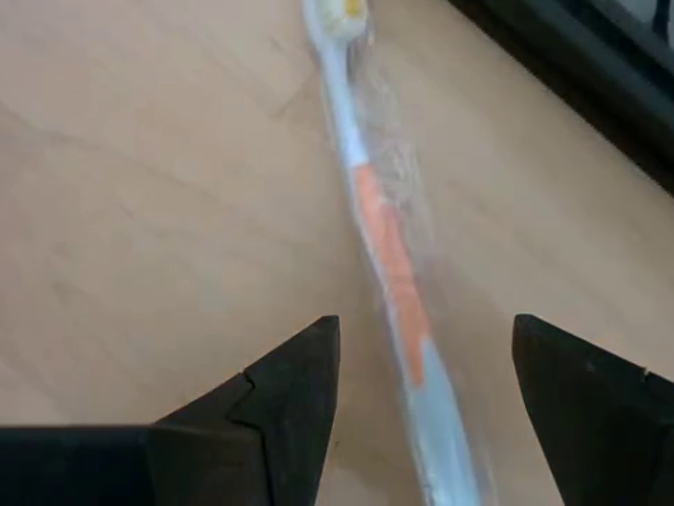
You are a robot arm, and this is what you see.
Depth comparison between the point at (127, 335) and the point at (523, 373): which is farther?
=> The point at (127, 335).
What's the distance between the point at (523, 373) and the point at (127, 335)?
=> Approximately 10.0 cm.
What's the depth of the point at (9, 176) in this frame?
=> Approximately 13.2 cm.
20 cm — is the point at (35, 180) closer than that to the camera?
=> Yes.
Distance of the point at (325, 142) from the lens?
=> Approximately 13.2 cm.
